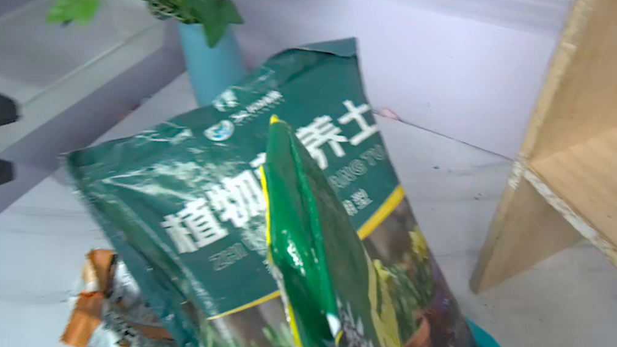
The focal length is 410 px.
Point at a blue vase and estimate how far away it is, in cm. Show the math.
Position in the image: (218, 70)
Opposite edges: (186, 65), (238, 49)
Size in pixels = sqrt((238 - 186)^2 + (65 - 49)^2) = 54 px
Real size: about 7.8 cm
Depth = focal length * real size / size in pixels = 410 * 7.8 / 54 = 59.2 cm
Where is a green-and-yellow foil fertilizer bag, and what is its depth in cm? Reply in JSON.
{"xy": [336, 292], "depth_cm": 9.7}
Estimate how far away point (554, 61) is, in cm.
29.2
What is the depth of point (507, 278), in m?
0.531
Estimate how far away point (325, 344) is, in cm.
9.2
